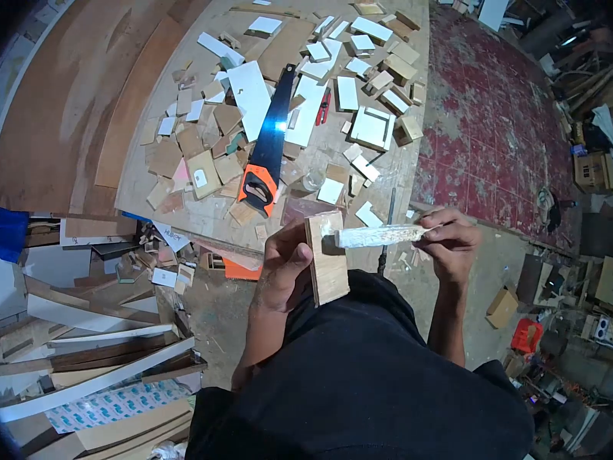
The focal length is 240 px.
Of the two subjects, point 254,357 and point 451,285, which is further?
point 254,357

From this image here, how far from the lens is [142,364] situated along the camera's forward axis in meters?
1.087

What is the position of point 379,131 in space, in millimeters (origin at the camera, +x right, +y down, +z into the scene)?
(251, -346, 750)

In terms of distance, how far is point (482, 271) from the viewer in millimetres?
1536

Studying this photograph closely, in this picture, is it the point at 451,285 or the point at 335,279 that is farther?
the point at 451,285

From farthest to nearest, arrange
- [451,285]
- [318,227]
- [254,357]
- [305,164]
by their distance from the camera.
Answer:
1. [305,164]
2. [254,357]
3. [451,285]
4. [318,227]

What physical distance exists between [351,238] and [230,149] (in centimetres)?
65.7

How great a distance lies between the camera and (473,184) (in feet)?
4.604

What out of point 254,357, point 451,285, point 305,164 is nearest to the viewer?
point 451,285

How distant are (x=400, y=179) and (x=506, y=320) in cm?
196.4

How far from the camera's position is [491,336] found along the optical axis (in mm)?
1542

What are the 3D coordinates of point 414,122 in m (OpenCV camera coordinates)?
(0.386, -0.390, 0.724)

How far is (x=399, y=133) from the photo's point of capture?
0.771 meters

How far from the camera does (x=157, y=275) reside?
1.396 meters

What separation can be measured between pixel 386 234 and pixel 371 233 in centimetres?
1.9

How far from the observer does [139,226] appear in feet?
4.703

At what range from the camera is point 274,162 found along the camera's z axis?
730 millimetres

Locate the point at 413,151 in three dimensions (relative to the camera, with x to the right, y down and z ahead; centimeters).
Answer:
(38.8, -28.9, 76.5)

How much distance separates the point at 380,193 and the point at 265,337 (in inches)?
24.45

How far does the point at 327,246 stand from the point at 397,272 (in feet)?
4.690

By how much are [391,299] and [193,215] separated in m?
0.675

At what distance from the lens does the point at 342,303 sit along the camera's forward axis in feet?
1.282
